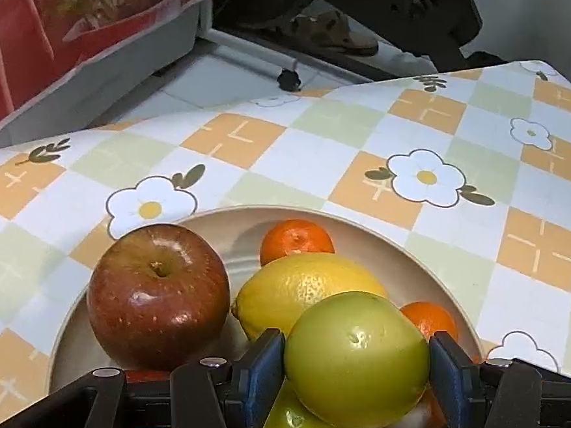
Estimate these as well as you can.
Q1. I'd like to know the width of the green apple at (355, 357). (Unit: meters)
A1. 0.045 meters

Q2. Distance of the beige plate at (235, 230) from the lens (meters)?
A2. 0.244 meters

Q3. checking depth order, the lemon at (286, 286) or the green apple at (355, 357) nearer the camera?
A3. the green apple

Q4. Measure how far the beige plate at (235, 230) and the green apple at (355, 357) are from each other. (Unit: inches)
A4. 5.0 inches

